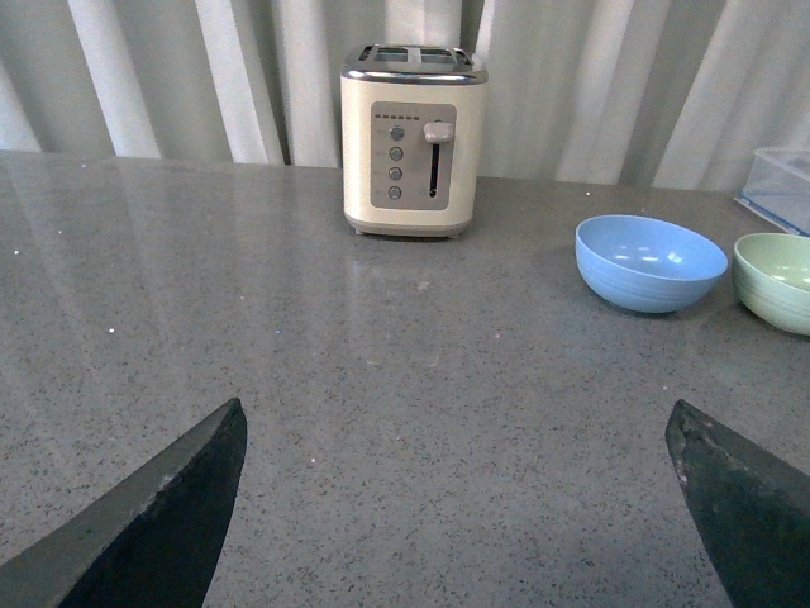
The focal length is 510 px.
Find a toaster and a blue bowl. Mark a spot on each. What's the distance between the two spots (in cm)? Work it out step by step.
Toaster: pixel (411, 100), depth: about 48.8 cm
Blue bowl: pixel (651, 281), depth: about 42.0 cm
Difference in the image plane: about 26.8 cm
Depth difference = 48.8 - 42.0 = 6.8 cm
Straight-line distance = sqrt(difference in the image plane^2 + depth difference^2) = sqrt(26.8^2 + 6.8^2) = 27.6 cm
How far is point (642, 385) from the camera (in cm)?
38.2
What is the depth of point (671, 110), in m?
0.732
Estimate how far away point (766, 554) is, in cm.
7.7
